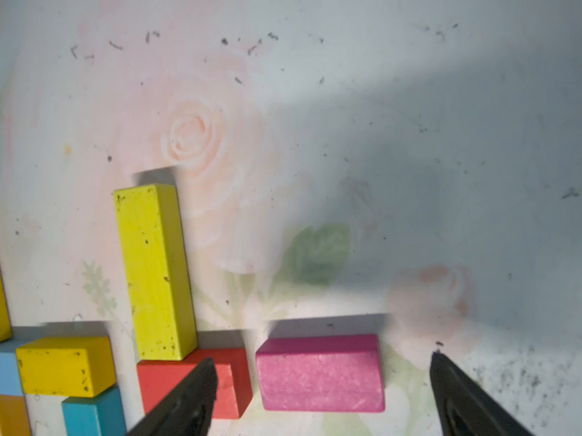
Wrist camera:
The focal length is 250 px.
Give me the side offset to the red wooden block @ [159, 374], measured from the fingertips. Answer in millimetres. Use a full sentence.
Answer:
The lateral shift required before the jaws line up with the red wooden block @ [159, 374] is 87 mm to the left.
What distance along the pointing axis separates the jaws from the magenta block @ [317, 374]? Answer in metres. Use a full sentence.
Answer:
The approach depth from the fingertips to the magenta block @ [317, 374] is about 0.011 m.
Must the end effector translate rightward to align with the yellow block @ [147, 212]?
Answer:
No
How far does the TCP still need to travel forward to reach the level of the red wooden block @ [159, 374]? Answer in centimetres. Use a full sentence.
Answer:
For the fingertips to be even with the red wooden block @ [159, 374], the arm must advance 2.3 cm.
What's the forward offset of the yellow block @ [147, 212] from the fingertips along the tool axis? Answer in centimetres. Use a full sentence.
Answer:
Looking down the gripper's axis, the fingertips are behind the yellow block @ [147, 212] by 5.5 cm.
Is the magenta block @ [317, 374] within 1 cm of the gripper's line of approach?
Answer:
No
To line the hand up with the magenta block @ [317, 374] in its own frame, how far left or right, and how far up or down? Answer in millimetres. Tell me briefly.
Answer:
Shift 1 mm to the right and 23 mm down.
